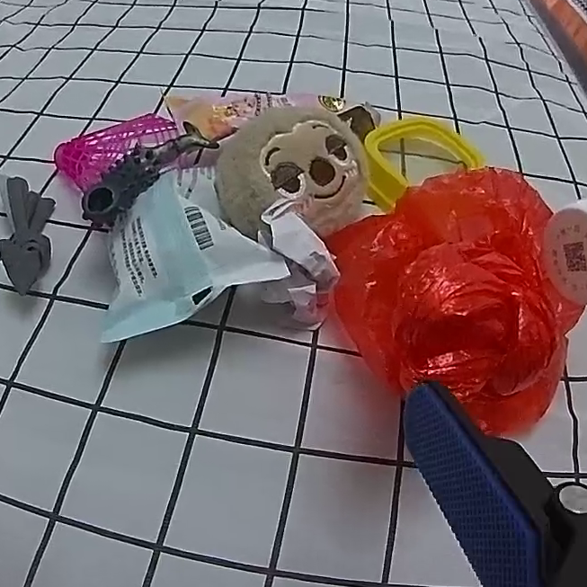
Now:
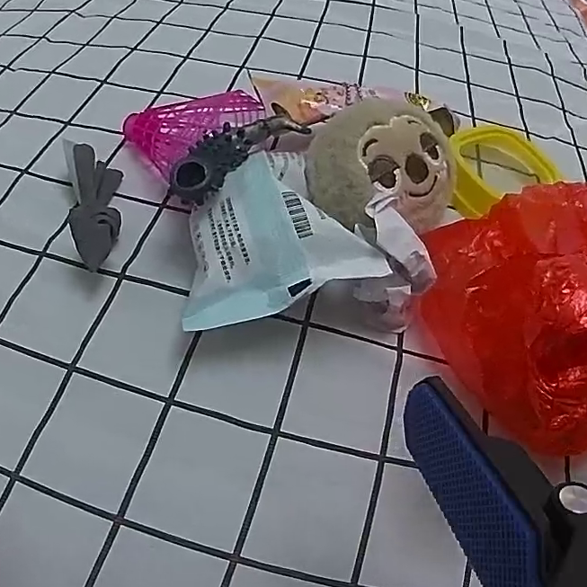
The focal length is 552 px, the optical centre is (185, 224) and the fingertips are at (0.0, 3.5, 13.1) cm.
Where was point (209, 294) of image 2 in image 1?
[123, 308]
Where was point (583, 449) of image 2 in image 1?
[503, 429]
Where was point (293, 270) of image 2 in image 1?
[196, 279]
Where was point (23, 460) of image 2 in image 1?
out of view
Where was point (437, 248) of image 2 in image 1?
[342, 246]
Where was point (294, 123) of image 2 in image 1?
[203, 140]
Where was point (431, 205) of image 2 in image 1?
[341, 204]
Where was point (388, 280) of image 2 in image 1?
[289, 281]
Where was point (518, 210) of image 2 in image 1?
[420, 203]
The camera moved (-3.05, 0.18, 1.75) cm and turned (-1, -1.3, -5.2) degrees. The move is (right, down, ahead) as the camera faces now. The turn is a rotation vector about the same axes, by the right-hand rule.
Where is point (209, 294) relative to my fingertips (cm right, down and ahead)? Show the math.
Same point in image 1: (123, 308)
Lens distortion: small
Without the rotation = (123, 308) rotated by (1, 1.3, 5.2) degrees = (129, 293)
Parallax in x = 129 - 209 = -80 px
Pixels from centre = 129 - 185 = -56 px
Depth = (focal length × move right - pixels from centre × move ahead) / parallax = (552 × (-3.05) - (-56) × 1.75) / (-80) = (-1683.6 - (-98)) / (-80) = -1585.6 / (-80) = 19.8 cm
Right of the camera = (x - centre x) × depth / focal length = (209 - 185) × 19.8 / 552 = 0.9 cm
Down from the camera = (y - centre y) × depth / focal length = (294 - 224) × 19.8 / 552 = 2.5 cm
From the fingertips = (right, down, depth) - fingertips = (0.9, 2.5, 19.8) - (0.0, 3.5, 13.1) = (0.9, -1.0, 6.7) cm
Would the fingertips close on that exact spot? no
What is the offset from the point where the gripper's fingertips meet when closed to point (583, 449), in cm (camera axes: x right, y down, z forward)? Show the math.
Same point in image 1: (503, 429)
Lens distortion: too large to triangulate
Depth by eye ≈ 14.9 cm
Right of the camera ≈ 14.5 cm
Down from the camera ≈ 8.2 cm
From the fingertips = (right, down, depth) - fingertips = (14.5, 8.2, 14.9) - (0.0, 3.5, 13.1) = (14.5, 4.7, 1.8) cm
Would the fingertips close on that exact spot? no
